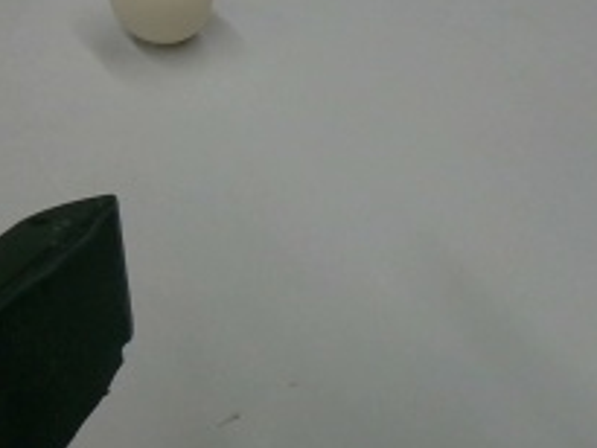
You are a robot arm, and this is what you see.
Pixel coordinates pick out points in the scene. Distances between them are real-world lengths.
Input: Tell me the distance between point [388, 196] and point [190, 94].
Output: Close to 3.4 inches.
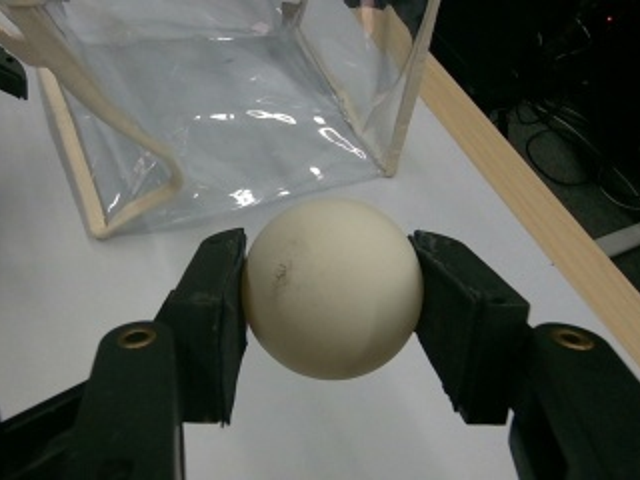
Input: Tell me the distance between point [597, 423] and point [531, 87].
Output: Close to 70.1 inches.
